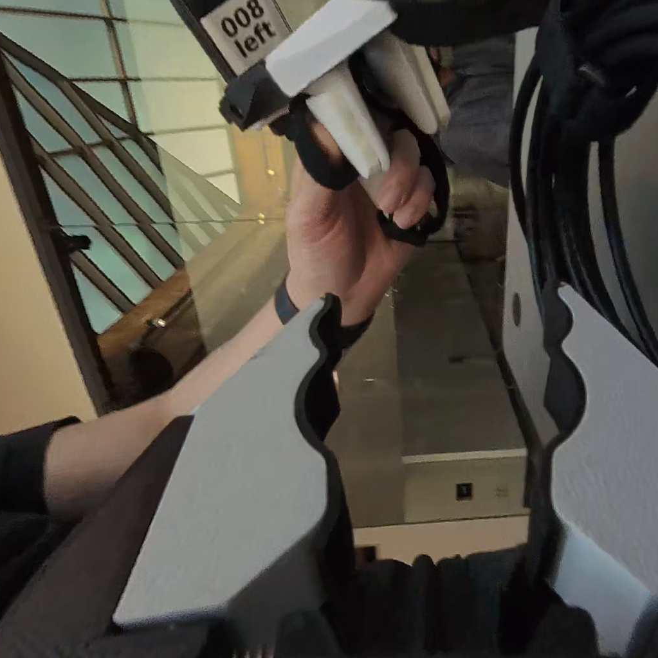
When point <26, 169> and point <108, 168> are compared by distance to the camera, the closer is point <26, 169>.
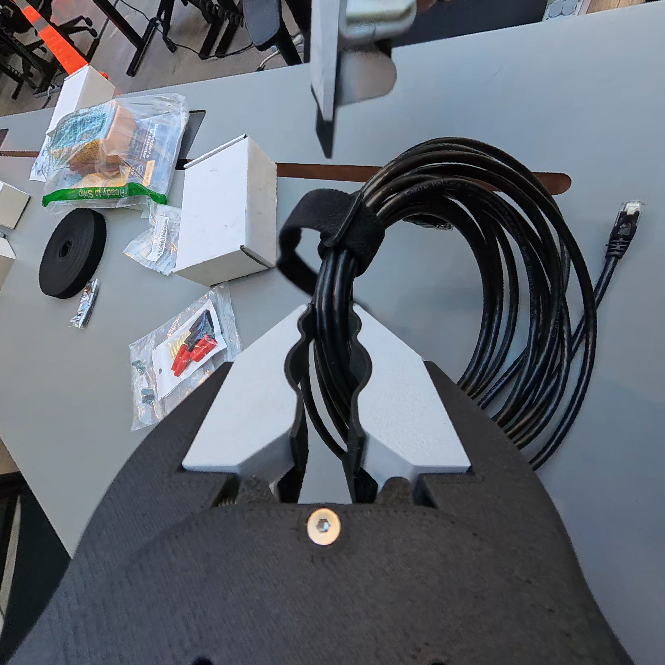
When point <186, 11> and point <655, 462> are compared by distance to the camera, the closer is point <655, 462>.
